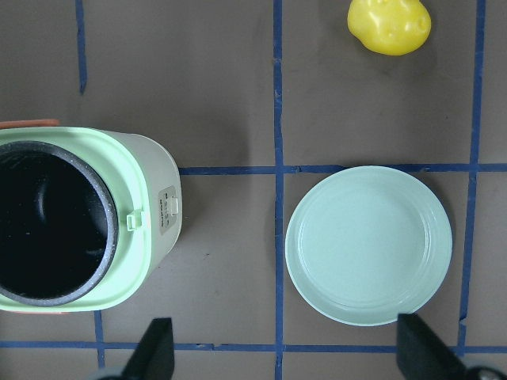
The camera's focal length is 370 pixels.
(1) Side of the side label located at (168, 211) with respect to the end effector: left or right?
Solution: Going by the photo, left.
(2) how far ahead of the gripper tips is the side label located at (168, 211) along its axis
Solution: 220mm or so.
